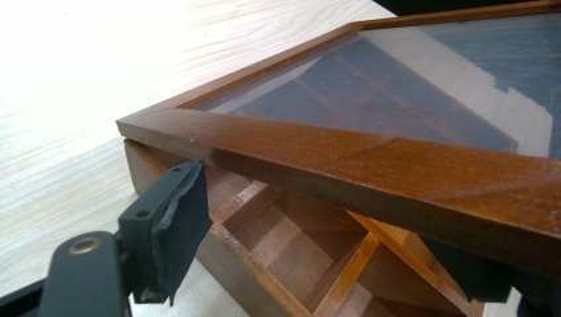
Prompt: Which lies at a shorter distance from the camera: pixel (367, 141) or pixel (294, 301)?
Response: Pixel (367, 141).

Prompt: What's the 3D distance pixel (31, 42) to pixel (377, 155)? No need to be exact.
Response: Roughly 31 cm.

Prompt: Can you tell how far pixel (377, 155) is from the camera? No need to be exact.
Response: Roughly 8 cm.

